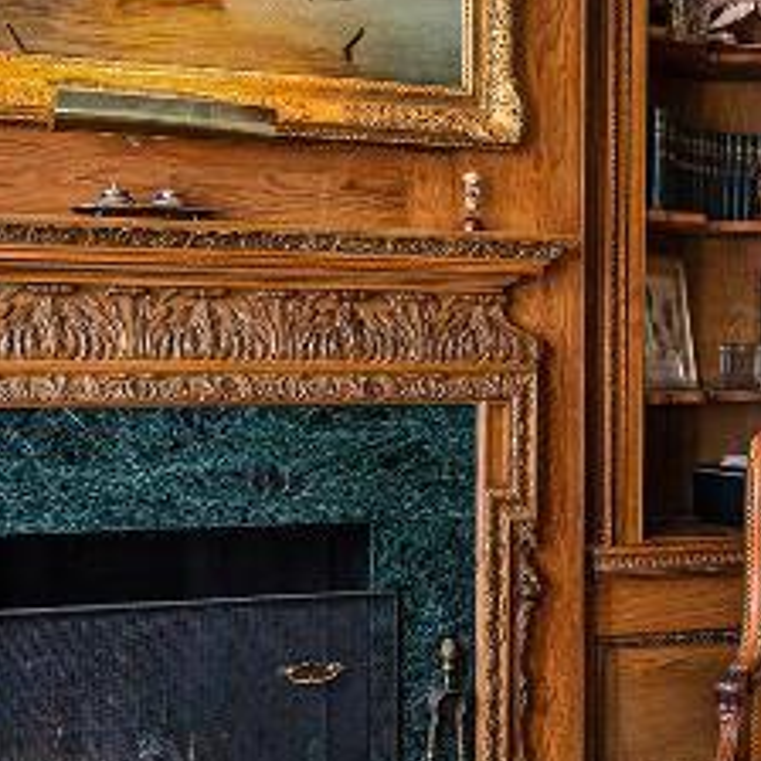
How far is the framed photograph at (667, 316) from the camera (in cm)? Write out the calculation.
Endpoints: (666, 257), (671, 393)
Real size ≈ 31.6 cm
Apparent size = √((671 - 666)² + (393 - 257)²) = 136 px
Focal length ≈ 1670 px
Distance from the camera = focal length · real size / apparent size = 1670 · 31.6 / 136 = 388.0 cm
